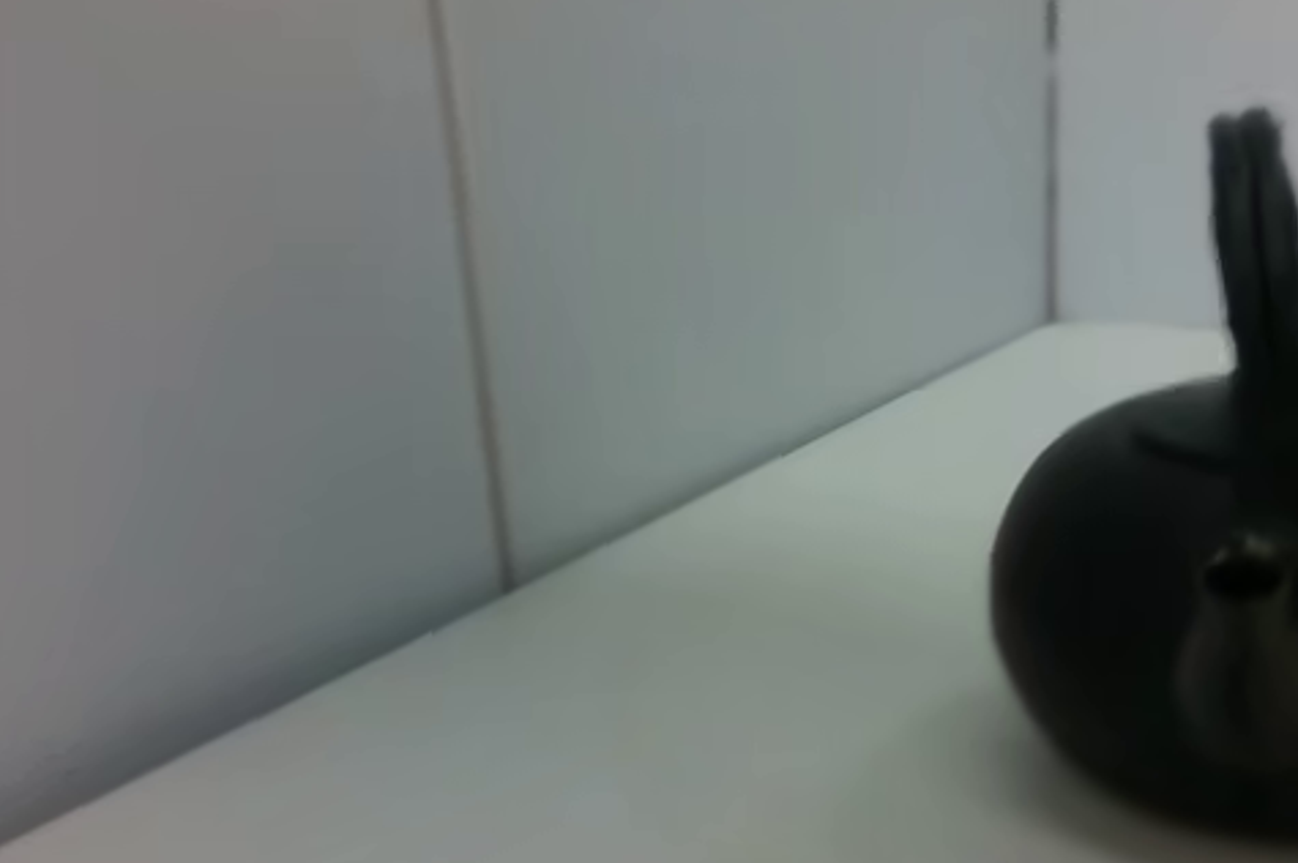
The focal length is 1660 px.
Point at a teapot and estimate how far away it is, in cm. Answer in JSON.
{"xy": [1236, 583], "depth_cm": 30.6}
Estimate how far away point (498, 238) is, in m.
0.53
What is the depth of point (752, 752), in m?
0.43
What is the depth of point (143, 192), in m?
0.43
